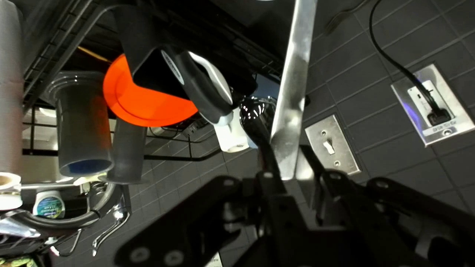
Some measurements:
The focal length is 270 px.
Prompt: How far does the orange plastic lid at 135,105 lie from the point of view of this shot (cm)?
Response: 43.2 centimetres

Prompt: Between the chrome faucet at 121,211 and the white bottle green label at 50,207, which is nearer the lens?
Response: the chrome faucet

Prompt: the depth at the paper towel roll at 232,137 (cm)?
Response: 53.5 centimetres

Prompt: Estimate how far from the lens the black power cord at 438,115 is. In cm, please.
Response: 40.1 centimetres

